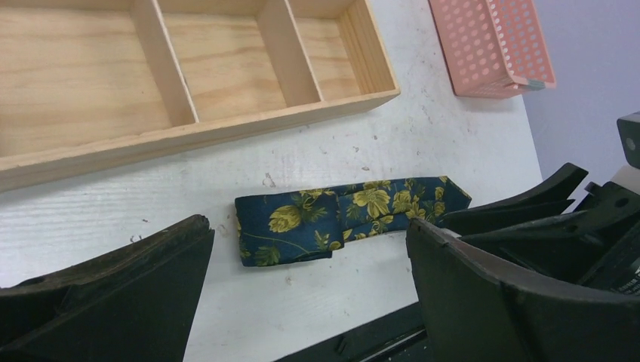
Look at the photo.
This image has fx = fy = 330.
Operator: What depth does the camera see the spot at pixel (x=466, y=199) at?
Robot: about 0.448m
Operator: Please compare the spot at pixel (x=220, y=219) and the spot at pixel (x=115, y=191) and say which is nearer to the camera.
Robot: the spot at pixel (x=115, y=191)
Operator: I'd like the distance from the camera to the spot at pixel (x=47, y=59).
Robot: about 0.207m
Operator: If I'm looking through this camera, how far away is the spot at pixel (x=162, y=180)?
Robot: about 0.238m
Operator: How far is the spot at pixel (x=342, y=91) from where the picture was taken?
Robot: about 0.360m
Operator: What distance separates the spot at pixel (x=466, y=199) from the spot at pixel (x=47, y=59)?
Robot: about 0.459m
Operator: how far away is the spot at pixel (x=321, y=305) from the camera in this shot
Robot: about 0.298m
